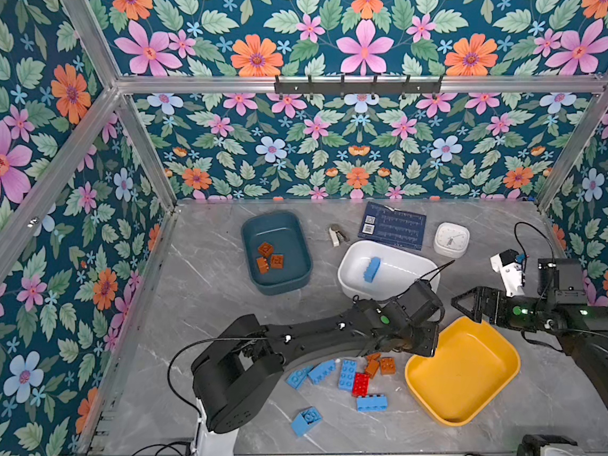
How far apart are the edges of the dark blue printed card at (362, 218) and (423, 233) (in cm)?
18.1
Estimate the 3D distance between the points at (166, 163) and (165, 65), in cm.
31.0
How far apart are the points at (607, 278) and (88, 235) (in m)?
1.255
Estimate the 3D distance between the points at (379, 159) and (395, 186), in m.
0.119
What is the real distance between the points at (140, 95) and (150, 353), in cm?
63.5
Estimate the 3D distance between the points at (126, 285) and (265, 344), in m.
0.721
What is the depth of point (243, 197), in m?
1.248
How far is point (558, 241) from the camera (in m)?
1.180
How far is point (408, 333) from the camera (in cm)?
69.7
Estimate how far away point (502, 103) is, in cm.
100.5
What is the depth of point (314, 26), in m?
0.852
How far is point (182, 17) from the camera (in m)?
0.839
